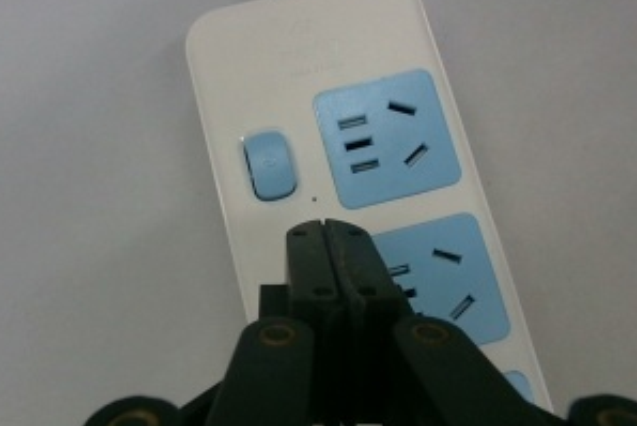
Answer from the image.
Operator: how wide would u say the top blue switch is
Robot: 0.5 in
Operator: In the real world, how long is the top blue switch?
Robot: 0.7 in
Operator: Estimate the camera's range to the white power strip.
Robot: 5.2 in
Operator: Tell me how far into the scene the top blue switch sits, measured from the camera.
Robot: 5.0 in
